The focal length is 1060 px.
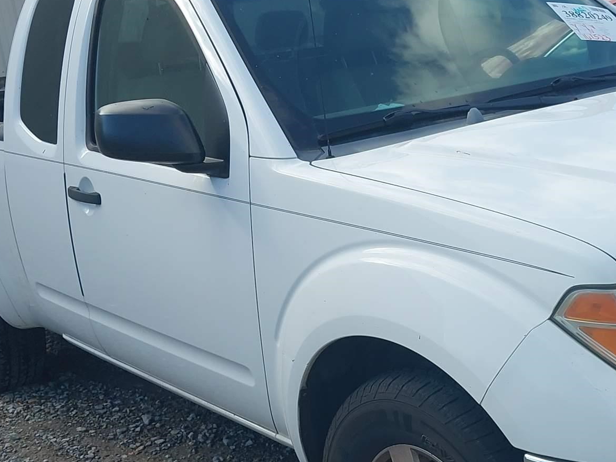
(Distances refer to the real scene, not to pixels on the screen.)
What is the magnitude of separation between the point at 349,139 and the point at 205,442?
1.86 meters

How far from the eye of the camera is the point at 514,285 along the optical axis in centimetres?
220

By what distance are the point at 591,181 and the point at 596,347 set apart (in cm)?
49

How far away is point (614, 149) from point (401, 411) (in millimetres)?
854

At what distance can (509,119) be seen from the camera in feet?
9.95

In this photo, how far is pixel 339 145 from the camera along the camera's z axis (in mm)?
2974

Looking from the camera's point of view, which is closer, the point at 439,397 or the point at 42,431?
the point at 439,397

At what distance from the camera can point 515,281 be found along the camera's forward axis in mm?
2201

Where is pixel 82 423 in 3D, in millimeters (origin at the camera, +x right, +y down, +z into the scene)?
(-983, 854, 4801)

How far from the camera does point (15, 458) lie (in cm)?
453

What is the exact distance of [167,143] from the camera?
3.01 meters

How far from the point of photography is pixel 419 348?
238 cm

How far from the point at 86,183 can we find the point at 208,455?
1193 millimetres

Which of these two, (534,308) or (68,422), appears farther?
(68,422)

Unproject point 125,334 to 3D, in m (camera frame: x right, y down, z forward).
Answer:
(-0.63, 0.36, 3.79)

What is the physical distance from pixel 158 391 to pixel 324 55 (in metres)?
2.39

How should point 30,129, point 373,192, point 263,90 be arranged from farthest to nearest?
point 30,129 > point 263,90 > point 373,192

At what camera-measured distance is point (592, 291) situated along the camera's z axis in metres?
2.08

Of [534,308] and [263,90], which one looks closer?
[534,308]

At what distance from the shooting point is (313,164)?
9.40 feet

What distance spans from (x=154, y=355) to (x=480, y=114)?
138 cm

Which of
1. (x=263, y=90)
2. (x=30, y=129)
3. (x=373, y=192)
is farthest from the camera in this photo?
(x=30, y=129)

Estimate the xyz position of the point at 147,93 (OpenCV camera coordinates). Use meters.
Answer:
(-0.53, -0.45, 3.71)
